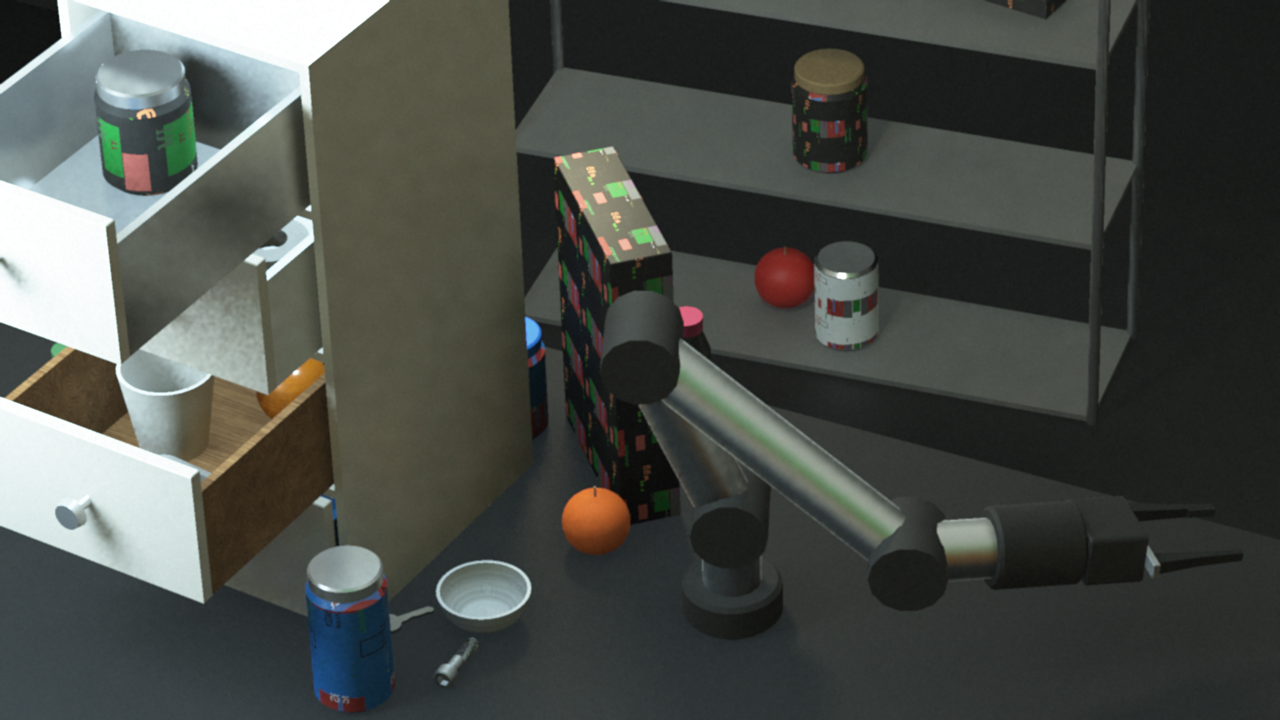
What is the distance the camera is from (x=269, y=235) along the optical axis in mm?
3905

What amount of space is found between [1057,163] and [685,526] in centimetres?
137.0

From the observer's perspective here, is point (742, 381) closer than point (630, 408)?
No

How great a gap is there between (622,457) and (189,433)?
39.1 cm

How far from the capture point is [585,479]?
4.356 meters

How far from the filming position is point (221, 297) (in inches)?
155.16

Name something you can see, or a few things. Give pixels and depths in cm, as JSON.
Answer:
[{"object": "bolt", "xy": [455, 664], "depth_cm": 412.5}]

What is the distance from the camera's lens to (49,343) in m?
4.554

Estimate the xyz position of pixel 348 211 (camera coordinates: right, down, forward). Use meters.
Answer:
(-0.238, -0.121, 3.970)

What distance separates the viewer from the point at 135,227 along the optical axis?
3.736m

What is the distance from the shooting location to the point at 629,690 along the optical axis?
4.113 metres

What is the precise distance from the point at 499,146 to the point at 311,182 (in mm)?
280

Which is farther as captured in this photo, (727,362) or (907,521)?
(727,362)

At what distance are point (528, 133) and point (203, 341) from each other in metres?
1.678

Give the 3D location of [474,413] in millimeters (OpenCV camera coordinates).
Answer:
(-145, 47, 4255)

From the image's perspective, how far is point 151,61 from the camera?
12.929ft

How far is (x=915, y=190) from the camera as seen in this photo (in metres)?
5.504

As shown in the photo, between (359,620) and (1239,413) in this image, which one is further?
(1239,413)
